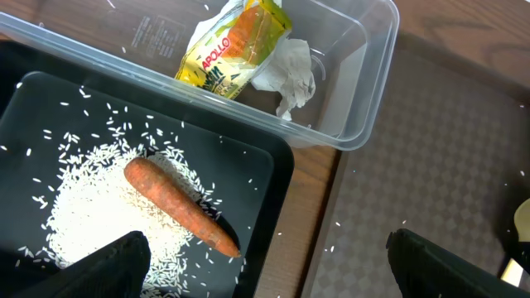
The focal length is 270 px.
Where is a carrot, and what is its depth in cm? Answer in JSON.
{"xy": [147, 178], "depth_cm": 22.6}
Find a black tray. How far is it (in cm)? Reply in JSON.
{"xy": [52, 78], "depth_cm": 24.7}
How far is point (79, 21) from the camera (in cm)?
25.8
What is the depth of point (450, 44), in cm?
34.0
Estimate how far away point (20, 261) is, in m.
0.227
